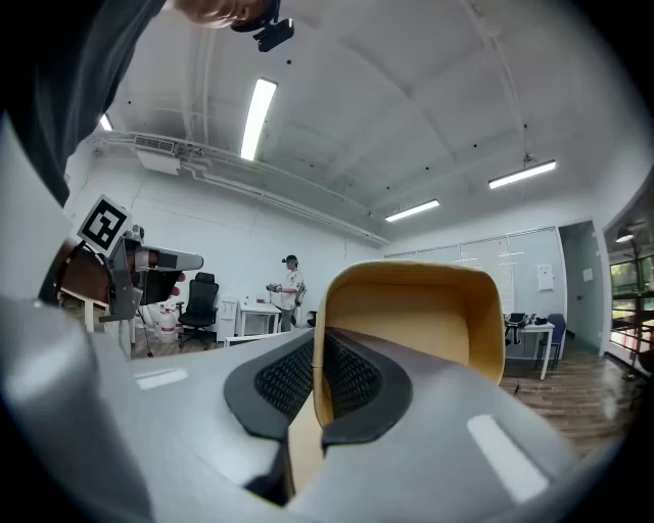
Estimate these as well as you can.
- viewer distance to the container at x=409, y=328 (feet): 0.4
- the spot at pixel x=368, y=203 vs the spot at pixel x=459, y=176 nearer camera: spot at pixel x=459, y=176
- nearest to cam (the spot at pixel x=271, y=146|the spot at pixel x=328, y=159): spot at pixel x=271, y=146
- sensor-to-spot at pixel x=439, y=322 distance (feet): 0.4
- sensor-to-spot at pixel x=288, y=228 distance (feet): 11.8
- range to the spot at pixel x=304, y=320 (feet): 11.4
